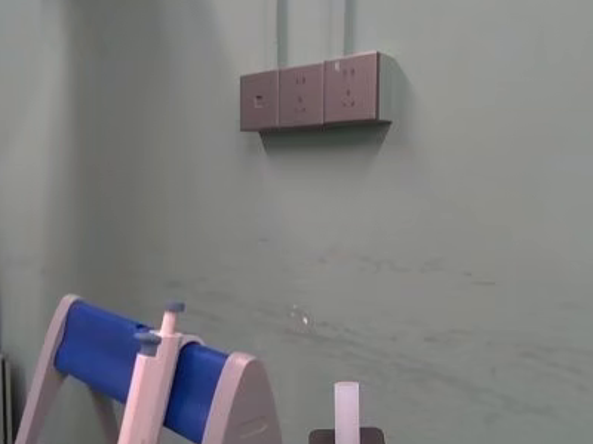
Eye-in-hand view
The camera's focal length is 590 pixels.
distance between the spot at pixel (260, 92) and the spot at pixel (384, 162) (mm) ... 232
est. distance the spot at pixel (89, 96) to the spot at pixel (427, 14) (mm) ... 850
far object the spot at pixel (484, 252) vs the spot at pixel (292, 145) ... spot at pixel (292, 145)
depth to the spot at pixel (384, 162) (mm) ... 779
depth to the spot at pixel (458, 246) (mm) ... 707
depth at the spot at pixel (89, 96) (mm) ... 1310
